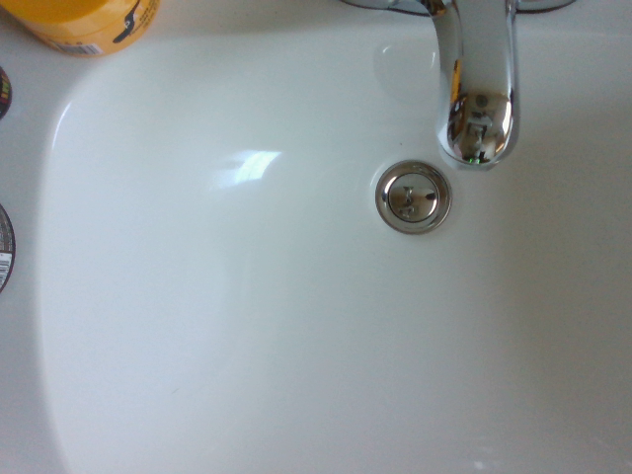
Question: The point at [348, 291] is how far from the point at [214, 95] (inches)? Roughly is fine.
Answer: 5 inches

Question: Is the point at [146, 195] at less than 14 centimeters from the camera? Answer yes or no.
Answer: No

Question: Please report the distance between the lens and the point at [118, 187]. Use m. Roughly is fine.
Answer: 0.29 meters

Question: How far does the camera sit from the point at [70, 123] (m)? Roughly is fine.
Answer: 0.29 meters

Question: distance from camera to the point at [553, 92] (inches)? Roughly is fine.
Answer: 12 inches

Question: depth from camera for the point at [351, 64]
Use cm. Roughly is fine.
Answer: 30 centimeters

